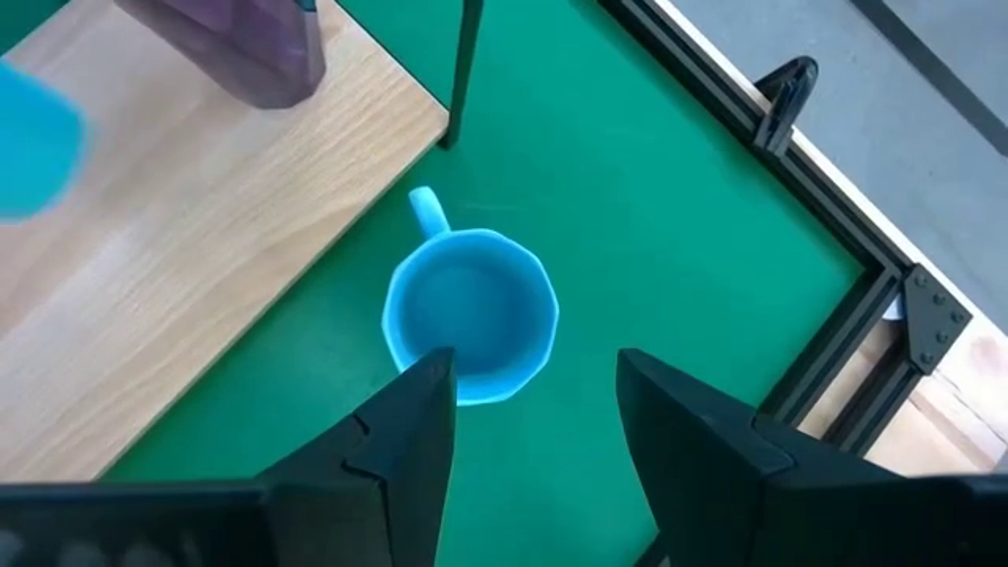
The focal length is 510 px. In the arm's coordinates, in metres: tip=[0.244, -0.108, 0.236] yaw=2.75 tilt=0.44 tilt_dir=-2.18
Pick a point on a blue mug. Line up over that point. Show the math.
Blue mug: at (471, 315)
Spot straight below the gripper: (483, 336)
Gap right in the picture ≈ -0.009 m
Gap up in the picture ≈ 0.014 m
Picture right, in the arm's axes = (cos(yaw), sin(yaw)) = (cos(2.75), sin(2.75)) = (-0.924, 0.382)
Picture up, in the arm's axes = (-sin(yaw), cos(yaw)) = (-0.382, -0.924)
Move = gap right * picture right + gap up * picture up = -0.009 * (-0.924, 0.382) + 0.014 * (-0.382, -0.924) = (0.003, -0.016) m
New position = tip + move = (0.244, -0.108) + (0.003, -0.016) = (0.247, -0.124) m
Length of the move = sqrt(0.003^2 + (-0.016)^2) = 0.016 m
Lined up already (within 0.02 m)? 0.016 < 0.02, so yes
